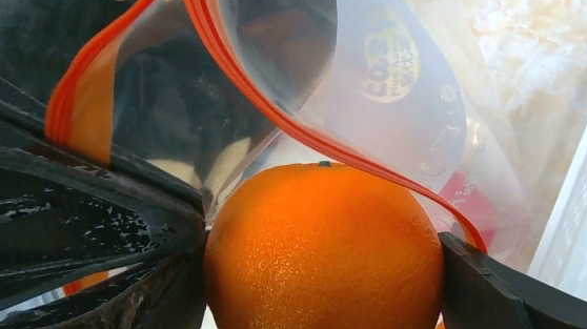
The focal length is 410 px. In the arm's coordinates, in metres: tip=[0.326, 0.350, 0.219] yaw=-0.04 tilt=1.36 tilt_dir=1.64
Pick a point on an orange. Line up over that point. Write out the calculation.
Orange: at (323, 268)
Going straight down, the gripper lands at: (326, 238)
Error right in the picture ~ 0.019 m
Error up in the picture ~ -0.022 m
Picture right, in the arm's axes = (cos(yaw), sin(yaw)) = (cos(-0.04), sin(-0.04)) = (0.999, -0.040)
Picture up, in the arm's axes = (-sin(yaw), cos(yaw)) = (0.040, 0.999)
Move = error right * picture right + error up * picture up = 0.019 * (0.999, -0.040) + (-0.022) * (0.040, 0.999) = (0.018, -0.023) m
New position = tip + move = (0.326, 0.350) + (0.018, -0.023) = (0.344, 0.327) m
Length of the move = sqrt(0.018**2 + (-0.023)**2) = 0.029 m
Lined up already (within 0.02 m)? 0.029 >= 0.02, so no
